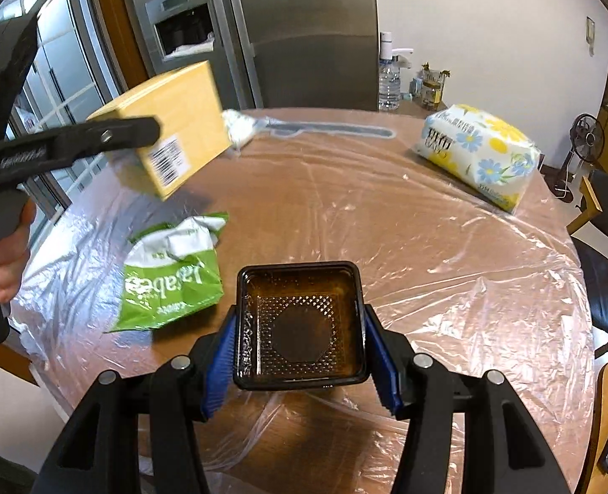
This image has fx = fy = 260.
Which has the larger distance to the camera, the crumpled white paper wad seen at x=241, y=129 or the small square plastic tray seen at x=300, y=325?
The crumpled white paper wad
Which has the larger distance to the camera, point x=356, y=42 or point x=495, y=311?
Point x=356, y=42
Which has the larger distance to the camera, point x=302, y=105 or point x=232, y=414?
Point x=302, y=105
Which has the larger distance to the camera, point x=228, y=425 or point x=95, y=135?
Point x=228, y=425
